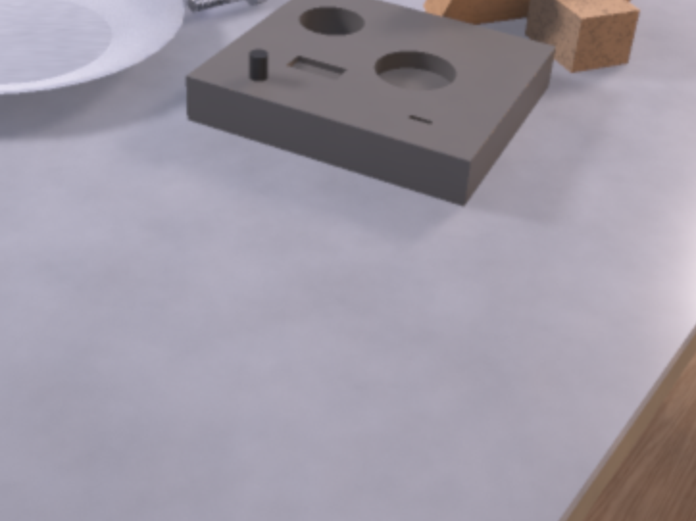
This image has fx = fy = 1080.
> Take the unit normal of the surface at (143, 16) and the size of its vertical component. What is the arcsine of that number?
64 degrees
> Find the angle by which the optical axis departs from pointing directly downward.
52 degrees
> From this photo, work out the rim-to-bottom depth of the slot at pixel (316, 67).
0.005 m
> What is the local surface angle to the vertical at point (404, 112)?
89 degrees
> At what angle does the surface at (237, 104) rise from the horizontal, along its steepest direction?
90 degrees
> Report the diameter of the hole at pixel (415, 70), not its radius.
0.052 m
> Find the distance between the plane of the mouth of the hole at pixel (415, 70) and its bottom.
0.013 m
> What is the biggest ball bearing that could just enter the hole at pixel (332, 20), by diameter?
0.044 m
